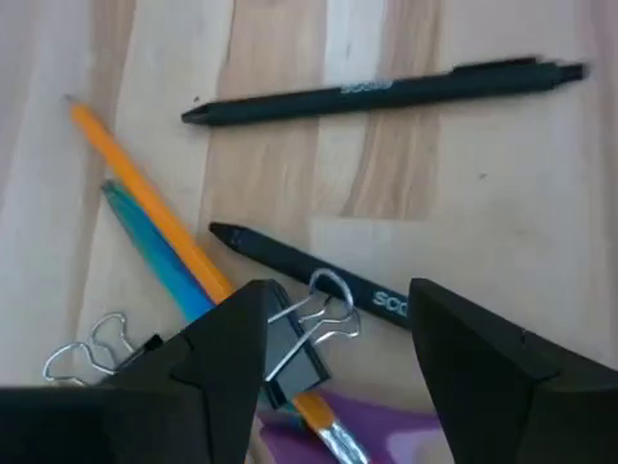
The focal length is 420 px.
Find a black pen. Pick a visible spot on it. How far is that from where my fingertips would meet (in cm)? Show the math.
Where the fingertips would meet: pixel (347, 304), depth ≈ 10.9 cm
Black pen: pixel (516, 76), depth ≈ 14.5 cm
Forward = object depth - fingertip depth = 14.5 - 10.9 = 3.6 cm
Right of the fingertips ≈ 6.3 cm
Down from the fingertips ≈ -7.3 cm
Total distance = √(forward² + right² + down²) = √(3.6² + 6.3² + (-7.3)²) = 10.3 cm
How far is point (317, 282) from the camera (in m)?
0.145
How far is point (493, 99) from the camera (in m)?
0.150
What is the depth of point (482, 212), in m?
0.144
